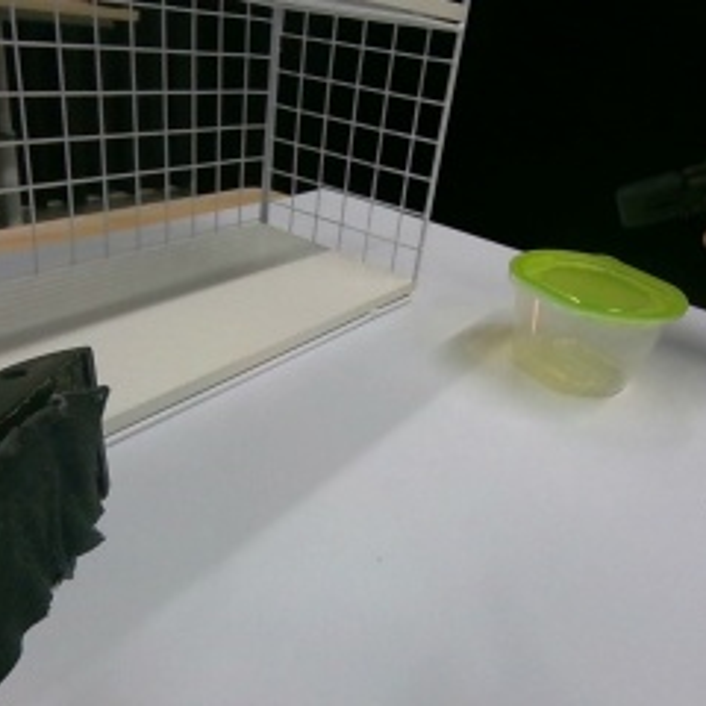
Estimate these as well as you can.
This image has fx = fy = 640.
(1) Could you tell me the width of the tub?
Solution: about 8.4 cm
(2) What depth does the camera see the tub at?
Solution: about 34.5 cm
